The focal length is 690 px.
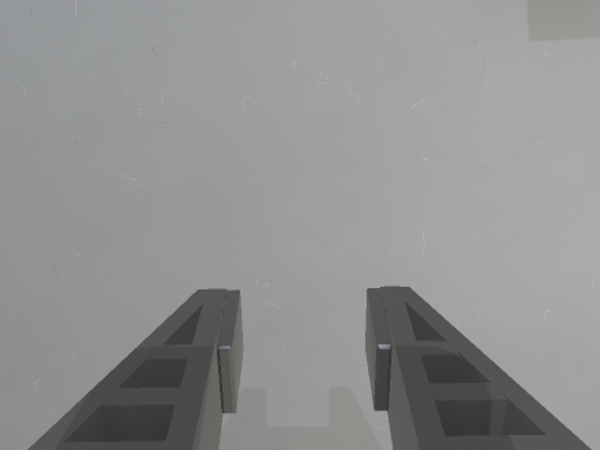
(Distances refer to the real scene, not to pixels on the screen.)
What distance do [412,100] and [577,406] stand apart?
17.3 cm

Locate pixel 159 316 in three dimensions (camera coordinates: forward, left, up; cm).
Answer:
(29.3, 5.9, -3.8)

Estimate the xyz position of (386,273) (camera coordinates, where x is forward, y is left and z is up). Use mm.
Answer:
(287, -36, -20)

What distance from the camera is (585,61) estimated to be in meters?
0.249

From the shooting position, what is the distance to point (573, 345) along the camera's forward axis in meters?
0.307

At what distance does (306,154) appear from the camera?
262 mm

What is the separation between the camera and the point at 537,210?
0.906 feet

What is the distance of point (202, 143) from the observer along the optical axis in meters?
0.259

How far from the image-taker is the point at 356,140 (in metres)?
0.260

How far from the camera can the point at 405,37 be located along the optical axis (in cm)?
24.3

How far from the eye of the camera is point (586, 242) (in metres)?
0.284

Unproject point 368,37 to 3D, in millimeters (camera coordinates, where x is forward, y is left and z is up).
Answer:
(243, -24, 66)

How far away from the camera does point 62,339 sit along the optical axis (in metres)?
0.296
